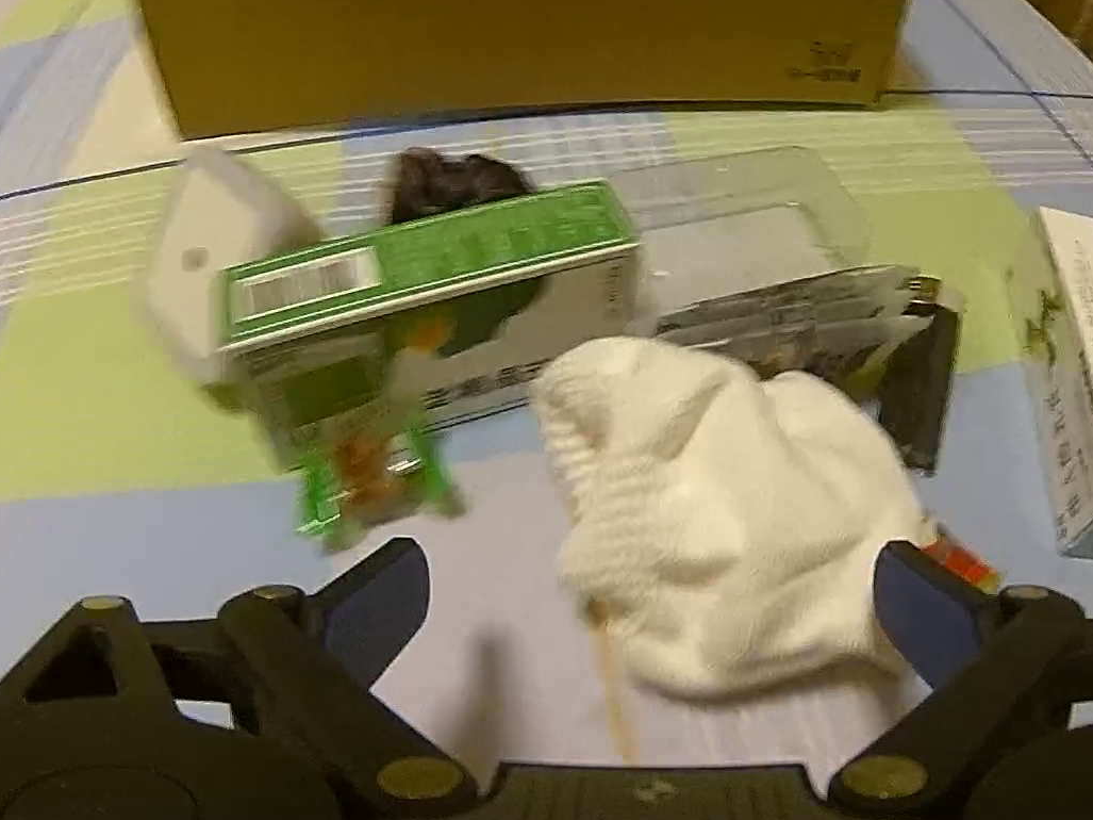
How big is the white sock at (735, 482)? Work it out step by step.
Actual size ≈ 8.0 cm
Edge pixels: (718, 355), (765, 688)
Size in pixels = √((765 - 718)² + (688 - 355)²) = 336 px
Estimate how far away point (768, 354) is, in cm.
21.7
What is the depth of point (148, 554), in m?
0.194
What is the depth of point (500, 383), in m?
0.231
